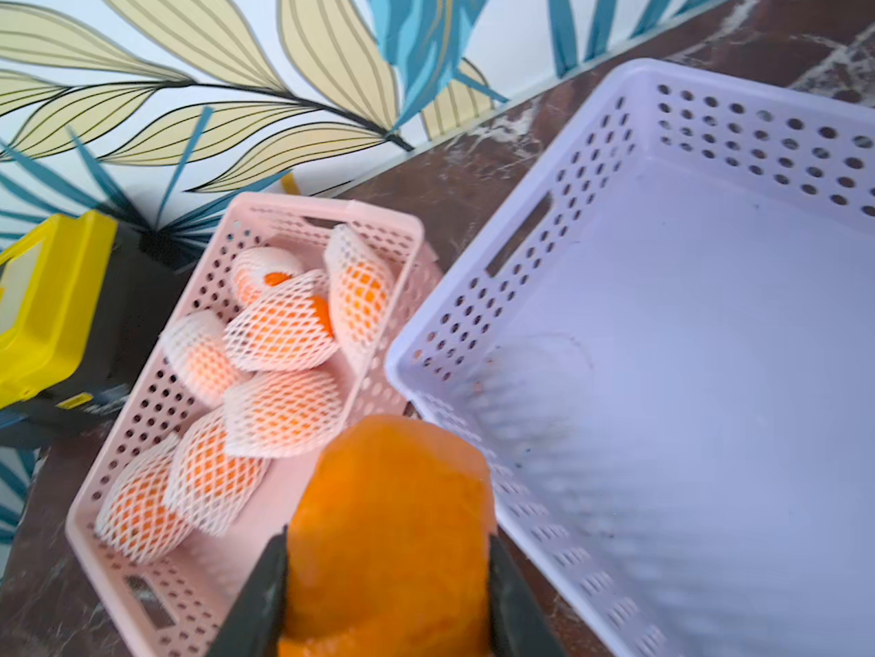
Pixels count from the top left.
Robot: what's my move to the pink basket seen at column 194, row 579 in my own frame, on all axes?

left: 171 mm, down: 313 mm and forward: 203 mm

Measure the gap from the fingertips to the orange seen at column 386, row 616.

roughly 22 mm

